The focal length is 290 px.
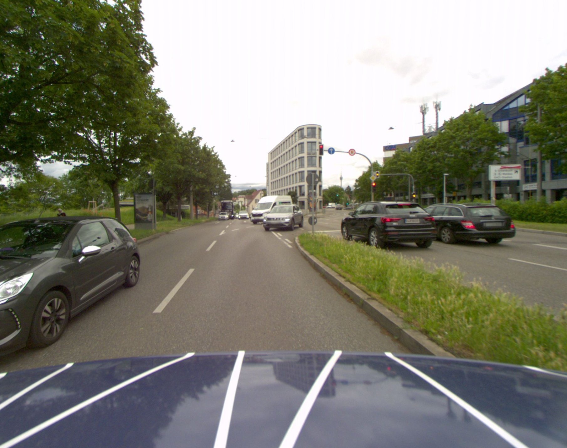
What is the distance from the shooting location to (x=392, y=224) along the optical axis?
9262mm

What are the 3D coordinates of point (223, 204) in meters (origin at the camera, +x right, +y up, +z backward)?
(-11.97, 3.84, -54.04)

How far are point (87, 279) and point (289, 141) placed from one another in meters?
77.8

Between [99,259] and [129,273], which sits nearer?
[99,259]

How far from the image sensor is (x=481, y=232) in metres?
10.3

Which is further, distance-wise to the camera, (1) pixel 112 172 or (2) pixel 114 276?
(1) pixel 112 172

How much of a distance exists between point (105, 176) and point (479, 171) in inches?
1715

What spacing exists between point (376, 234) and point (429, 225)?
1471 mm

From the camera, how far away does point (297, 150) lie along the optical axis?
73.0 m

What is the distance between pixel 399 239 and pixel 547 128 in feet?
89.0

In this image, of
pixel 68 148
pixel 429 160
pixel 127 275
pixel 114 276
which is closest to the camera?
pixel 114 276

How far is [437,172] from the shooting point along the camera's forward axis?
49550 mm

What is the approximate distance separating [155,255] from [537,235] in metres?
16.6

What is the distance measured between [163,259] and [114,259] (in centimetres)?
441

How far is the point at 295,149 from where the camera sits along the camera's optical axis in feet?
239

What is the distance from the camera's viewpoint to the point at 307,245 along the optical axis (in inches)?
412

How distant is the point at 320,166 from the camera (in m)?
69.8

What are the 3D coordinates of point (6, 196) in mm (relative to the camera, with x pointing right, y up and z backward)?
(-14081, 1372, -12507)

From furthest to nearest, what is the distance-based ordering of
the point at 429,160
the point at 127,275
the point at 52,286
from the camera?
the point at 429,160, the point at 127,275, the point at 52,286

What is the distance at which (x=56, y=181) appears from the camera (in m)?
66.6

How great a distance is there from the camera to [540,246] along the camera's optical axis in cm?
1155

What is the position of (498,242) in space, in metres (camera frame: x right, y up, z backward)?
(7.25, -0.59, -11.18)

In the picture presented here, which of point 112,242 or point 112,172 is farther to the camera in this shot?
point 112,172
